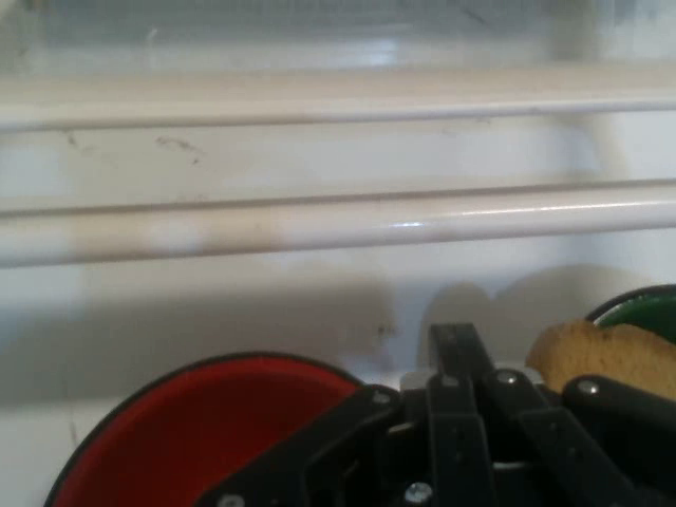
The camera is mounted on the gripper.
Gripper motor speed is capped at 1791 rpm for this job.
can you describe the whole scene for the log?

A black gripper reaches in from the bottom of the frame, between a red dish with a dark rim on the left and a green one at the right edge. A brown, bread-like piece sits by the green dish. Behind them is a whitish surface with two pale horizontal bars and some small brown marks.

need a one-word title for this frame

Dishes

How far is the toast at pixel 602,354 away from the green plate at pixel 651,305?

Roughly 5.4 centimetres in a straight line.

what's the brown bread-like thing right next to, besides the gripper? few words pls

a green dish with a dark rim

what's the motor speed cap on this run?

The gripper motor is capped at 1791 rpm.

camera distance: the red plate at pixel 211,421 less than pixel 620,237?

Yes.

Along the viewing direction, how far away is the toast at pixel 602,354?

The camera is 26.6 centimetres from the toast at pixel 602,354.

